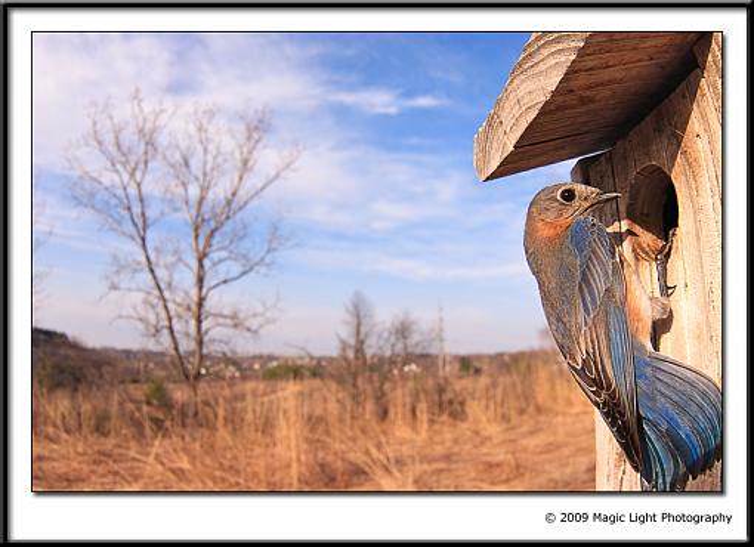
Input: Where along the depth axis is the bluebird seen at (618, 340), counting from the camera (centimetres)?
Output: 50.5 centimetres
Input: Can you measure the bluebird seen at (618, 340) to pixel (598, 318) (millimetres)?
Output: 13 millimetres
